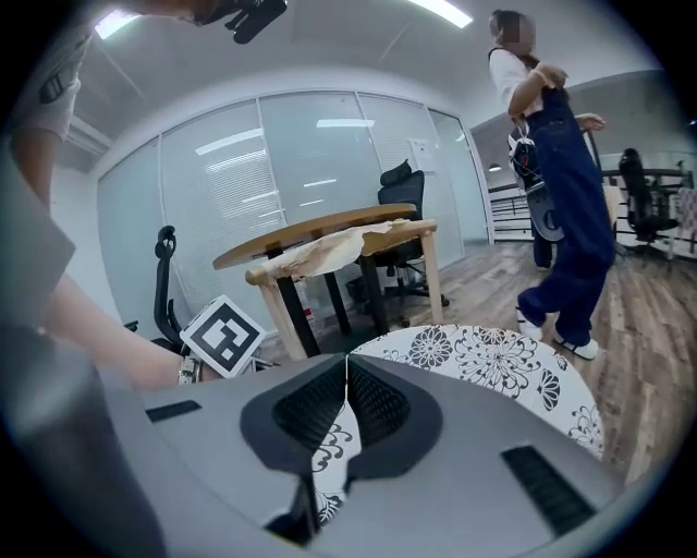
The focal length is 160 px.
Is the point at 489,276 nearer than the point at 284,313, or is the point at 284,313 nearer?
the point at 284,313

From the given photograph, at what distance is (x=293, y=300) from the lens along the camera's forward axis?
70.9 cm

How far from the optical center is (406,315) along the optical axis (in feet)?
3.915

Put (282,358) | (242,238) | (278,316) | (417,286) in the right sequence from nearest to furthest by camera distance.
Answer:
1. (278,316)
2. (282,358)
3. (242,238)
4. (417,286)

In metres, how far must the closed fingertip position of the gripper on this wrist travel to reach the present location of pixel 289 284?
0.643

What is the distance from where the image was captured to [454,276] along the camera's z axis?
5.180 feet

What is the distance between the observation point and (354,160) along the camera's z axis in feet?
4.654

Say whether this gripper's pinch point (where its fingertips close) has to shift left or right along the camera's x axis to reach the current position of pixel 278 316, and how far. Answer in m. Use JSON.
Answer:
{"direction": "left", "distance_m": 0.115}

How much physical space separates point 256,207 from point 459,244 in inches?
95.14

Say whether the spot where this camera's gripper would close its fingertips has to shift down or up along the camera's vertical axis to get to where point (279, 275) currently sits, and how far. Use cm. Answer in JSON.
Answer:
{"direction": "up", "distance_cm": 5.5}

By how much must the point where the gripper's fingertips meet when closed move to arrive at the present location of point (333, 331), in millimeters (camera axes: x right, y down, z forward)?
(-110, 374, 1117)

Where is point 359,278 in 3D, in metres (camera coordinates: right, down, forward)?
(0.098, 0.019, 1.472)

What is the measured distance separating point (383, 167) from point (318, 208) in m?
0.839

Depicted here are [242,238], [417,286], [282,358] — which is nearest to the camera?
[282,358]

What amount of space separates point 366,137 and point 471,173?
1.826 meters

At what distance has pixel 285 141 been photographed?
120.3 centimetres

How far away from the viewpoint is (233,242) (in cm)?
121.9

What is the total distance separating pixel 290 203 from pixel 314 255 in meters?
1.248

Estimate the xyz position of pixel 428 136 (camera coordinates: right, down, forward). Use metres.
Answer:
(1.041, -1.830, 1.646)

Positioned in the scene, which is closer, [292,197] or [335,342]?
[335,342]

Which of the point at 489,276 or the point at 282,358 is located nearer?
the point at 282,358

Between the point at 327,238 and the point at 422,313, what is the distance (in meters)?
1.078

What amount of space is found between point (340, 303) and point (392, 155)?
1.651m

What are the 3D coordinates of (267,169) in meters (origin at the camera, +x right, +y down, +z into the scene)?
(-0.718, -0.940, 1.210)

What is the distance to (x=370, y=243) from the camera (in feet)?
1.101

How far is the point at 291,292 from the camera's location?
70.3cm

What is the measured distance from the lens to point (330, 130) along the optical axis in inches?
51.30
